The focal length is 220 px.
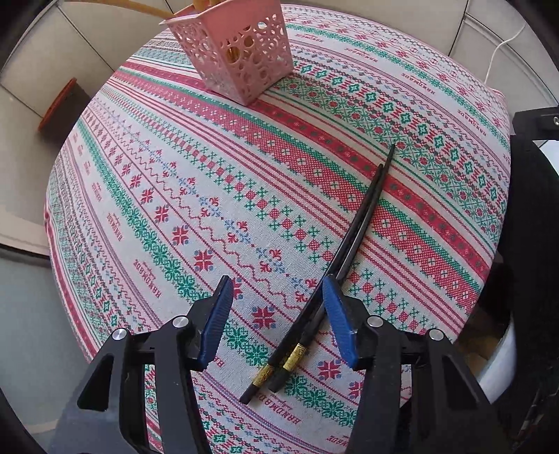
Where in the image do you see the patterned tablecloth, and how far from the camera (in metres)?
[168, 182], 0.176 metres

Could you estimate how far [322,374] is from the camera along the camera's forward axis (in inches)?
4.85

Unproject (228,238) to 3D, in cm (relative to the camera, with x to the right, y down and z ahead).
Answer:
(-3.8, 0.7, 15.5)

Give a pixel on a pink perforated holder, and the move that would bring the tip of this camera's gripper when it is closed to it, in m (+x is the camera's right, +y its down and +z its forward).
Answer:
[241,52], offset (-0.033, -0.187, 0.008)

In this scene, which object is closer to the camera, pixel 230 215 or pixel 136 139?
pixel 230 215

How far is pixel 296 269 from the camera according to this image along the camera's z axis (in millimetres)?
143

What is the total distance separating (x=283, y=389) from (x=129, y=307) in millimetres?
152

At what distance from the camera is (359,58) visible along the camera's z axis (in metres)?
0.182

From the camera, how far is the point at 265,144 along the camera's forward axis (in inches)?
6.64

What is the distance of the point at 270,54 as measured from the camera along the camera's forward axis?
16.0cm

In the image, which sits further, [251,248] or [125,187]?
[125,187]

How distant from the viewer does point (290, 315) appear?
0.137 m

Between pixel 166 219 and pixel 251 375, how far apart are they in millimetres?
143

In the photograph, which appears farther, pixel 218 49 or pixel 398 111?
pixel 398 111

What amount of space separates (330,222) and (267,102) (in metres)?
0.129

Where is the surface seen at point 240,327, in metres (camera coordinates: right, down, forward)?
(-0.028, 0.069, 0.139)

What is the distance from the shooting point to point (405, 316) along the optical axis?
124 mm

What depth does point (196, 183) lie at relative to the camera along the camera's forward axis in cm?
17.0

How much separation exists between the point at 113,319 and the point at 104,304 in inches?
0.83
